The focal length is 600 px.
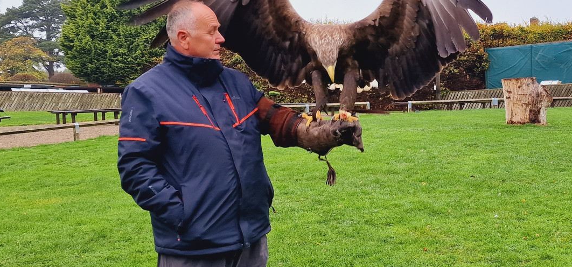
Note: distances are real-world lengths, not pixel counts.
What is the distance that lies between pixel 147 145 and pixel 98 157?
9.27 m

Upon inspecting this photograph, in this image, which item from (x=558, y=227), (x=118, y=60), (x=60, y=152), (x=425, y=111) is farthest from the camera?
(x=118, y=60)

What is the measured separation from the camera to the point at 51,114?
73.4 feet

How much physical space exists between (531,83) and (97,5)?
20.5 meters

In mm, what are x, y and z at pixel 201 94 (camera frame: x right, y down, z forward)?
(-321, -150, 2341)

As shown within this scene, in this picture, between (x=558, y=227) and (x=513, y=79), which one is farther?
(x=513, y=79)

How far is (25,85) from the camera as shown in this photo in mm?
31413

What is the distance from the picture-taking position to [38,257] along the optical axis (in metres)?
5.42

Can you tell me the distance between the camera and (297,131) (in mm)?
2503

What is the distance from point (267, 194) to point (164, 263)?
470 mm

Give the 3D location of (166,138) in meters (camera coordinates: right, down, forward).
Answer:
(-0.44, 0.02, 2.25)

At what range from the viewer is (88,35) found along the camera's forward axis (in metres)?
28.3

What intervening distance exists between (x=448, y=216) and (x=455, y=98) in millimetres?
17768

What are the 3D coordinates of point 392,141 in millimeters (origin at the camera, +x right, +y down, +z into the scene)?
(1972, 144, 10892)

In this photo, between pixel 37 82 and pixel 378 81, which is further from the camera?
pixel 37 82

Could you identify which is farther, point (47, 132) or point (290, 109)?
point (47, 132)

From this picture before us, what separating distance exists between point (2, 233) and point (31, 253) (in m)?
0.93

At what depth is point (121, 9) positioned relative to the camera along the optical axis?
294 cm

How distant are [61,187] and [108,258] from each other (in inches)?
141

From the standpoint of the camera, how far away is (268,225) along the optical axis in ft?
8.17

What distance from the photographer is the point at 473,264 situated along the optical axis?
15.1 ft

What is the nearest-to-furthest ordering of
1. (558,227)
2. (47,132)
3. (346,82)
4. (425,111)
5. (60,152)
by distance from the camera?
1. (346,82)
2. (558,227)
3. (60,152)
4. (47,132)
5. (425,111)

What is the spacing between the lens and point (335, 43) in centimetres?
323
